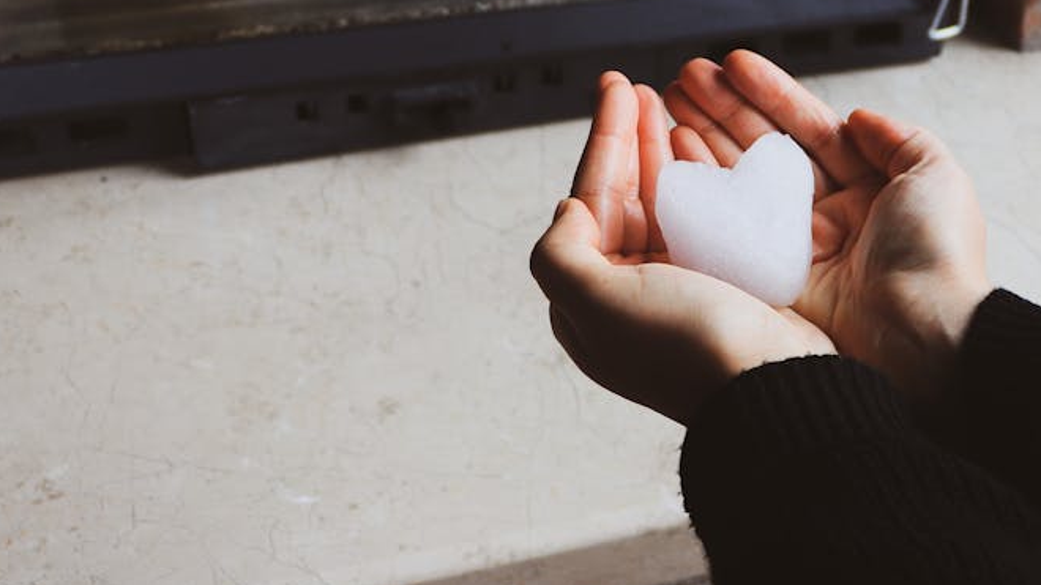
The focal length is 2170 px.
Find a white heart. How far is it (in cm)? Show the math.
Location: (743, 218)
Edge pixels: (660, 188), (808, 240)
Apparent span = √((808 − 660)² + (240 − 188)²) = 157 px
True span ≈ 7.2 cm
Distance from the camera = focal length × true span ÷ apparent span = 2170 × 7.2 ÷ 157 = 99.5 cm
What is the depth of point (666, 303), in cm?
91.0
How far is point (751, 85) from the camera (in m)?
1.064
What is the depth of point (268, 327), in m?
1.163
